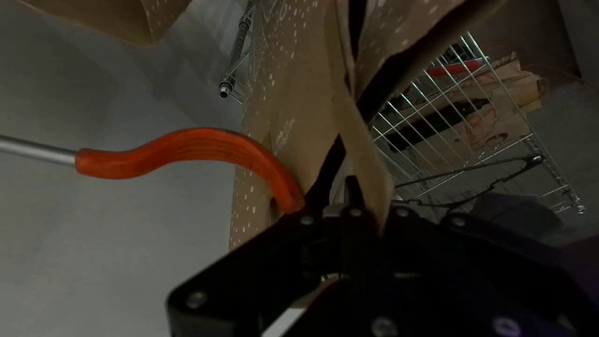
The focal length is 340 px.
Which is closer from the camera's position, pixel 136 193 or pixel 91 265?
pixel 91 265

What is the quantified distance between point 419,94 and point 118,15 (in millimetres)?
873

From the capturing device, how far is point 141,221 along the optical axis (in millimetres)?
539

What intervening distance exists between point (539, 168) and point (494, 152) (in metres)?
0.209

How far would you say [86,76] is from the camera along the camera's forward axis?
1.856 ft

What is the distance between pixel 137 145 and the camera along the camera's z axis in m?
0.589

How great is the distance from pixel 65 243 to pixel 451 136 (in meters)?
1.042

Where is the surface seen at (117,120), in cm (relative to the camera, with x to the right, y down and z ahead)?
(-31.1, -8.2, 57.9)

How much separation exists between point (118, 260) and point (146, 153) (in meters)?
0.359

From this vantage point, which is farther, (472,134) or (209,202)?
(472,134)

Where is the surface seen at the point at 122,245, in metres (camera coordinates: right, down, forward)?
(-0.262, 0.111, 0.500)

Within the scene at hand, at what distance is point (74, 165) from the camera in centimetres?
19.3

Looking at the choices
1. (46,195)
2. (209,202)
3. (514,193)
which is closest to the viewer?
(46,195)

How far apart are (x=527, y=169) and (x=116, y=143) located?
0.909m

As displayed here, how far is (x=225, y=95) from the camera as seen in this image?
687mm

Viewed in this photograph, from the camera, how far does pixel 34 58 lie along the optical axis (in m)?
0.507

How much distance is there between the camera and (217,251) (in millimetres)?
642

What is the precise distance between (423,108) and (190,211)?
28.63 inches

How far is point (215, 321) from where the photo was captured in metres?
0.083

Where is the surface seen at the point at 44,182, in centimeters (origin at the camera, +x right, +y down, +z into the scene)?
(-33.5, 1.8, 44.7)

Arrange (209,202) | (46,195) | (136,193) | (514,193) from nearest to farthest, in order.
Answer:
(46,195) → (136,193) → (209,202) → (514,193)

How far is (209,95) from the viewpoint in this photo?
83.0cm
